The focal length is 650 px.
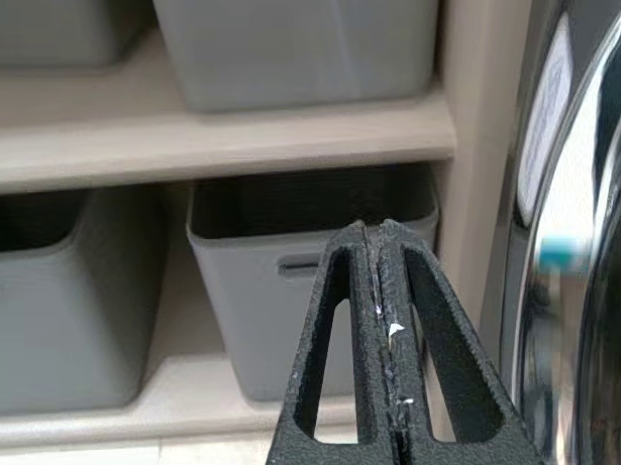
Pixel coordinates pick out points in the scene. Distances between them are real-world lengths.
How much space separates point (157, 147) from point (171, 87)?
0.312 ft

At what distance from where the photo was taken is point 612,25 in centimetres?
25.0

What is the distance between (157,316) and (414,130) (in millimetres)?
535

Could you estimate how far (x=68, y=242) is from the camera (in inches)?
25.50

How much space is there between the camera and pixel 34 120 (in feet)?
2.042

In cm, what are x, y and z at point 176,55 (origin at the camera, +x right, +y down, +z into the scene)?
(-11.4, -14.9, 56.0)

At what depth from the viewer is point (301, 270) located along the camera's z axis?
665mm

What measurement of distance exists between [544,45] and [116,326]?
592 millimetres

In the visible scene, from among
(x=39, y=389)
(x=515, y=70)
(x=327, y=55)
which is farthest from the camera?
(x=39, y=389)

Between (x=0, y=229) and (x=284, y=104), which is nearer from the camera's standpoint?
(x=284, y=104)

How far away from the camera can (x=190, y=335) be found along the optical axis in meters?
0.919

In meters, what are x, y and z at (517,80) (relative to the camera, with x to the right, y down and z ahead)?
(0.142, -0.105, 0.452)

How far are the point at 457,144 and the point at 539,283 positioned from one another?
0.246 metres

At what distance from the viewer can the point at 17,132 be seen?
2.002 ft

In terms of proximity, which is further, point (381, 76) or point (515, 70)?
point (381, 76)

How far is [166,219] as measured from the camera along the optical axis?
1.028 meters

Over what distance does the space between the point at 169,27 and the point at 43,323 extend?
0.362 m

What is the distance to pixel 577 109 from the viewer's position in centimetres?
27.8

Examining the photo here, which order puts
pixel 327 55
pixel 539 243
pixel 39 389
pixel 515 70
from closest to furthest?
pixel 539 243 < pixel 515 70 < pixel 327 55 < pixel 39 389

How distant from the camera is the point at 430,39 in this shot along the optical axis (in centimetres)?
55.5

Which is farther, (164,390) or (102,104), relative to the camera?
(164,390)

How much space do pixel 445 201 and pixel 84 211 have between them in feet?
1.206

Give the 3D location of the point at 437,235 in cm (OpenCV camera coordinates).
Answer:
(13.0, 0.3, 66.8)
